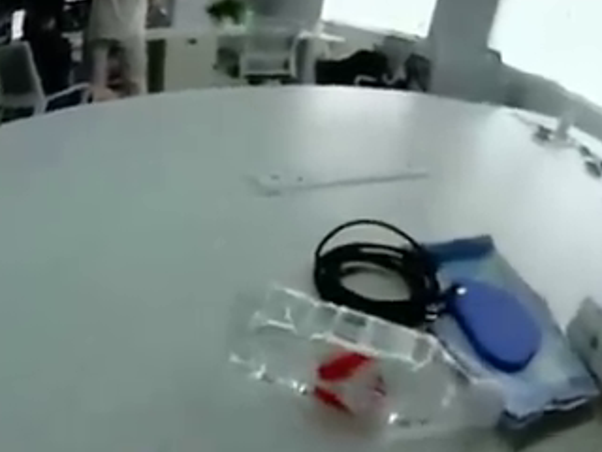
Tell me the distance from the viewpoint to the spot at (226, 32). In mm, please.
2977
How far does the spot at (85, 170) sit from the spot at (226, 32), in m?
2.903
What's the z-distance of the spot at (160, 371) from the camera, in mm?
247
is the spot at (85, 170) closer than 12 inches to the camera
no
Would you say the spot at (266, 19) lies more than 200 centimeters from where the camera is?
yes
